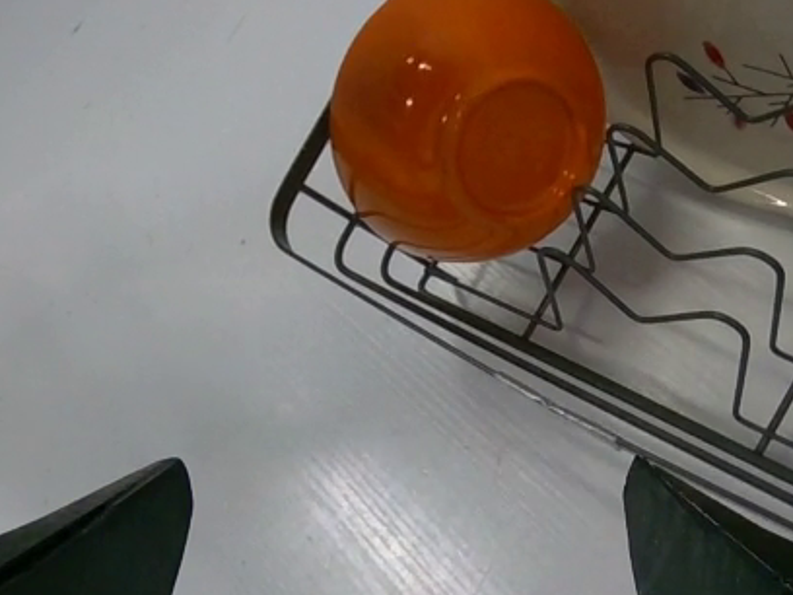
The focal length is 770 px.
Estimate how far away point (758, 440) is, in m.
0.31
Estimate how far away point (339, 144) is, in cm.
29.8
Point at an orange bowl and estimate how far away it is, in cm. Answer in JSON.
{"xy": [469, 102], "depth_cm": 26.2}
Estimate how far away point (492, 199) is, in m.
0.28
